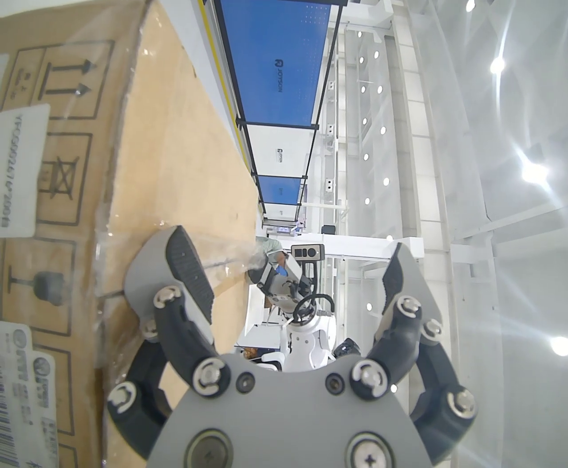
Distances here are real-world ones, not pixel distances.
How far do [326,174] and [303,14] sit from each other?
4.83 m

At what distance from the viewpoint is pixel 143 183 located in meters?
0.09

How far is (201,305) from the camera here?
9.1cm

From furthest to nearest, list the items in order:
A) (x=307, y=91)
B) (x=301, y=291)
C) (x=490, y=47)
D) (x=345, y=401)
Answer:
1. (x=490, y=47)
2. (x=307, y=91)
3. (x=301, y=291)
4. (x=345, y=401)

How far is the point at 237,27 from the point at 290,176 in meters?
2.47

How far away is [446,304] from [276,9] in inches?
213.85

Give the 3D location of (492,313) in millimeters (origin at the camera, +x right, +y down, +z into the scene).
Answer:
(3619, 1430, 3555)

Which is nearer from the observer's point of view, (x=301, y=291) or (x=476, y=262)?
(x=301, y=291)

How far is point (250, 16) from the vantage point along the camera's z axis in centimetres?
173.3

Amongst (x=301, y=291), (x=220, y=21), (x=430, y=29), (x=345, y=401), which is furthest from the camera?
(x=430, y=29)

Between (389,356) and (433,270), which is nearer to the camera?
(389,356)

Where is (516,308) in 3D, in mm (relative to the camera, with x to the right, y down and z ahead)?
(3718, 1240, 3182)

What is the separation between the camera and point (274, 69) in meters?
2.19

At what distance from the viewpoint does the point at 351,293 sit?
6.29m

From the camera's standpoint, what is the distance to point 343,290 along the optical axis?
20.954 ft

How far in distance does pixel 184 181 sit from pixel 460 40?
6.55 m

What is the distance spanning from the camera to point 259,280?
372 millimetres

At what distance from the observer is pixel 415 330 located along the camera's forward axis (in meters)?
0.07

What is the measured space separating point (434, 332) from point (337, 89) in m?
8.07

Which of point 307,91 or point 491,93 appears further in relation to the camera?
point 491,93

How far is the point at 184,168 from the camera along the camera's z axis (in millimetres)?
119

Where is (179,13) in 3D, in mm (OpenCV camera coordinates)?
(-739, -1476, 1295)

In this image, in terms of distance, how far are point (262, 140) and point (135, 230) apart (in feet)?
11.53
